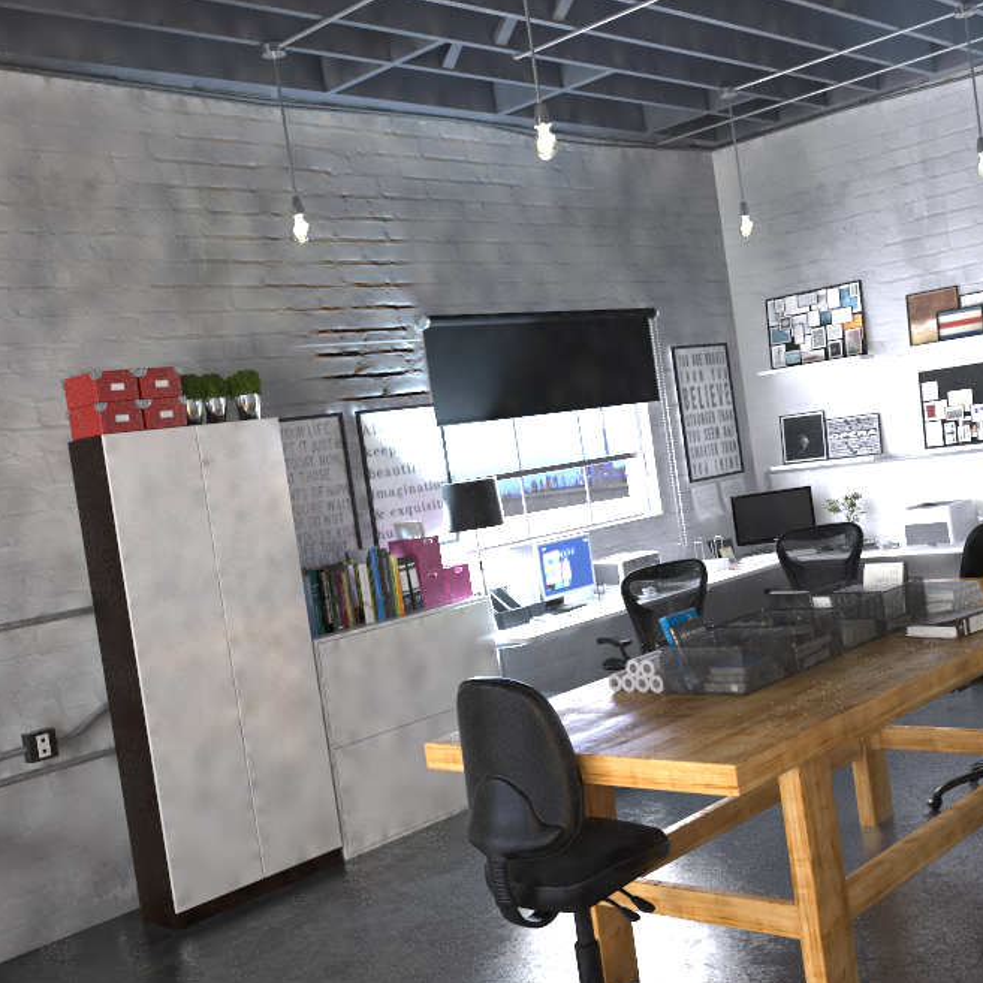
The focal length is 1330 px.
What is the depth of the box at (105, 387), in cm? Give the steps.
Opposite edges: (65, 393), (137, 383)
True span ≈ 30.4 cm
Span in pixels = sqrt((137 - 65)^2 + (393 - 383)^2) = 73 px
Depth = focal length * true span / span in pixels = 1330 * 30.4 / 73 = 553.9 cm
